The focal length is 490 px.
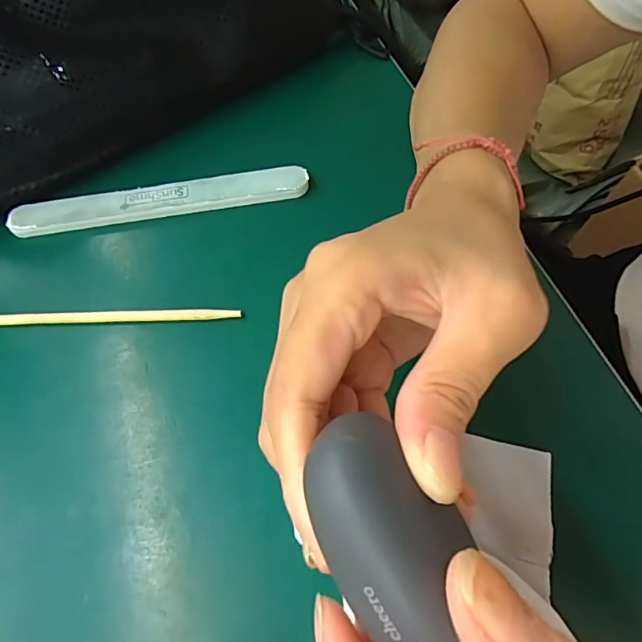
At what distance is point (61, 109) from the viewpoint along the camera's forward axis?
10.28 inches

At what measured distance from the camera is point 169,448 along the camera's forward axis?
0.216 meters

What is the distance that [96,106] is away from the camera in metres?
0.275

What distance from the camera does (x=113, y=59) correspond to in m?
0.274

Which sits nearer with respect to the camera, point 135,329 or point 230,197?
point 135,329

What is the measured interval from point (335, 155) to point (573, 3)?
15.0cm

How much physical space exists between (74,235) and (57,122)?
64mm

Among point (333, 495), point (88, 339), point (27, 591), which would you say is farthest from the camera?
point (88, 339)

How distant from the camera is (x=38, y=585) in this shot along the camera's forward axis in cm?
19.3

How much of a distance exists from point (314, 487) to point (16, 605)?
15.4cm

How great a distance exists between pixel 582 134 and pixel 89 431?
97.8 cm

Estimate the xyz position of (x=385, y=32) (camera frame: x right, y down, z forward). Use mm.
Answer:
(151, -680, 1135)

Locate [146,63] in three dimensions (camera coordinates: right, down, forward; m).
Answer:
(-0.106, -0.157, 0.285)

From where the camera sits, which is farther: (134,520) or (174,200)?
(174,200)

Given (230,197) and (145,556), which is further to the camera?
(230,197)

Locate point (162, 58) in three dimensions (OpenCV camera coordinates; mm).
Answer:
(-98, -162, 290)

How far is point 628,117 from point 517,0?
31.50 inches

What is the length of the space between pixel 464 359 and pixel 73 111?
0.843 feet

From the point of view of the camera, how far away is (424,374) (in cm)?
13.8

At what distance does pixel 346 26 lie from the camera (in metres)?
0.338

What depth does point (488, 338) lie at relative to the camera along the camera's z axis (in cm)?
13.6

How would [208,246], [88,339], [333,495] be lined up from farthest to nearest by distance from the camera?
[208,246], [88,339], [333,495]

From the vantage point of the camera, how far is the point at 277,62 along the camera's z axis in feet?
1.061
